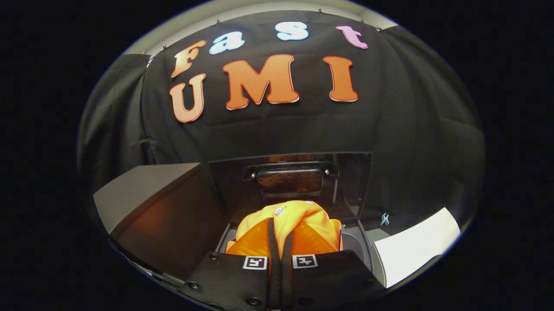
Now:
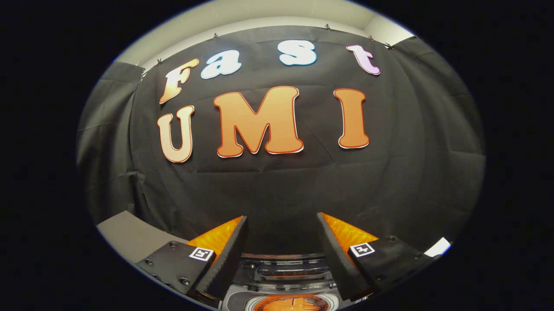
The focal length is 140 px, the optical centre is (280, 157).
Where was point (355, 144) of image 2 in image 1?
[345, 98]
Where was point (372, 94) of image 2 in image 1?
[360, 62]
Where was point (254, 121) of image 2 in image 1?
[257, 79]
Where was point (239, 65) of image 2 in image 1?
[242, 41]
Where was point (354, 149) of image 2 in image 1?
[344, 102]
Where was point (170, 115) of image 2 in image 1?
[182, 84]
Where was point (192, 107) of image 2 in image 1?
[203, 74]
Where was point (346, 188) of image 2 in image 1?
[340, 137]
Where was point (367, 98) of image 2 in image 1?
[354, 64]
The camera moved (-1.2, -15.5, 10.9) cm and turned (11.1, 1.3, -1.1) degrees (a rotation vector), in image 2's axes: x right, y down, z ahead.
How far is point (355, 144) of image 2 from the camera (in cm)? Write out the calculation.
Match in image 1: (345, 98)
Lens distortion: too large to triangulate
Estimated depth: about 55.6 cm
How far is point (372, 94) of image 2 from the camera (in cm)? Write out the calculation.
Match in image 1: (360, 62)
Lens distortion: too large to triangulate
Estimated depth: about 52.7 cm
